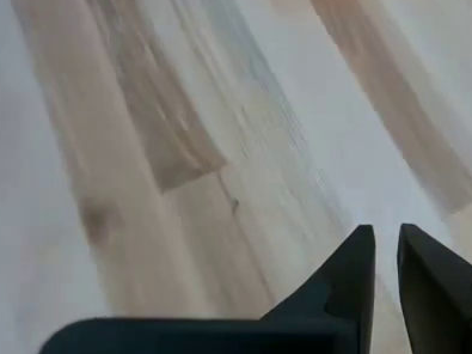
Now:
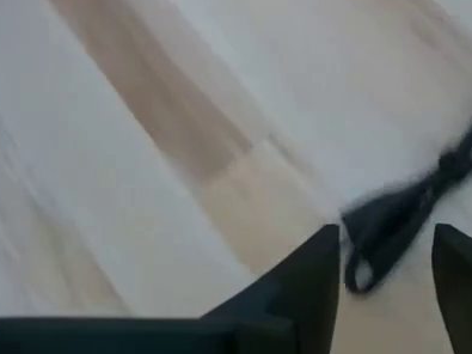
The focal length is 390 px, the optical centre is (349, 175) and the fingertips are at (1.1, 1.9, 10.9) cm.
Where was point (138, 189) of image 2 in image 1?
[399, 205]
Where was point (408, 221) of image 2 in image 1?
out of view
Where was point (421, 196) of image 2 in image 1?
out of view
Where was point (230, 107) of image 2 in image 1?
[469, 161]
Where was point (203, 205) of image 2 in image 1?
[449, 228]
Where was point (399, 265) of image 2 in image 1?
out of view
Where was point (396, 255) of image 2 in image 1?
out of view
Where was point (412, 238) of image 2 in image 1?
out of view
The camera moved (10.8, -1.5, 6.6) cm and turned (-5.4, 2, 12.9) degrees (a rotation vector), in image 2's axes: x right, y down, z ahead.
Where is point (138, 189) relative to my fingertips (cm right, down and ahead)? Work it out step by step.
Same point in image 1: (399, 205)
Lens distortion: small
Without the rotation = (399, 205) rotated by (5.4, -2, -12.9) degrees = (387, 158)
Parallax in x = 387 - 138 = 249 px
Pixels from centre = 387 - 349 = 38 px
Depth = (focal length * move right - pixels from centre * move ahead) / parallax = (390 * 10.8 - 38 * 6.6) / 249 = (4212 - 250.8) / 249 = 3961.2 / 249 = 15.9 cm
Right of the camera = (x - centre x) * depth / focal length = (138 - 349) * 15.9 / 390 = -8.6 cm
Down from the camera = (y - centre y) * depth / focal length = (189 - 175) * 15.9 / 390 = 0.6 cm
From the fingertips = (right, down, depth) - fingertips = (-8.6, 0.6, 15.9) - (1.1, 1.9, 10.9) = (-9.7, -1.3, 5.0) cm
Is that point where the fingertips would close? no
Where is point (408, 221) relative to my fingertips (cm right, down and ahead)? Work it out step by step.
Same point in image 1: out of view, so can't triangulate
Estimated depth ~ 14.2 cm
Right of the camera = (x - centre x) * depth / focal length = (408 - 349) * 14.2 / 390 = 2.1 cm
Down from the camera = (y - centre y) * depth / focal length = (221 - 175) * 14.2 / 390 = 1.7 cm
From the fingertips = (right, down, depth) - fingertips = (2.1, 1.7, 14.2) - (1.1, 1.9, 10.9) = (1.0, -0.2, 3.3) cm
Is that point where the fingertips would close? no
